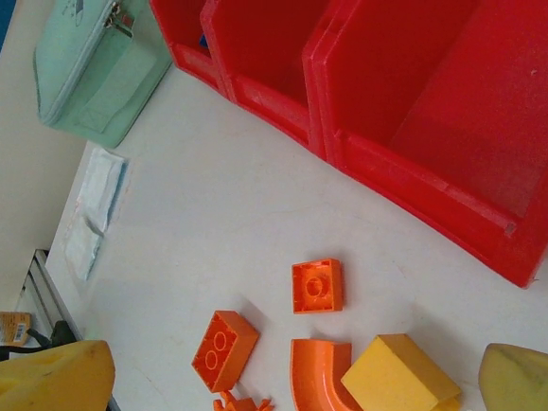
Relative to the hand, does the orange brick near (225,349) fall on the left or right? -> Easy: left.
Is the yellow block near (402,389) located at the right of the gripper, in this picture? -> yes
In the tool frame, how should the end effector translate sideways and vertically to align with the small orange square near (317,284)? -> Shift 1.4 cm to the right and 6.7 cm down.
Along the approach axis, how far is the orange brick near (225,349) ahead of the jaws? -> That'd be 12.5 cm.
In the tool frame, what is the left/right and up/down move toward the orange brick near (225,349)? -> The in-plane displacement from the gripper axis to the orange brick near (225,349) amounts to 4.9 cm to the left and 12.2 cm down.
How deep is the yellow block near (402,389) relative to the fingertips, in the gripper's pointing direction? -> Approx. 4.7 cm.
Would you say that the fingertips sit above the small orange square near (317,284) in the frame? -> No.
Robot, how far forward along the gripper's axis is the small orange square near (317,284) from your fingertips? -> It's 12.6 cm.
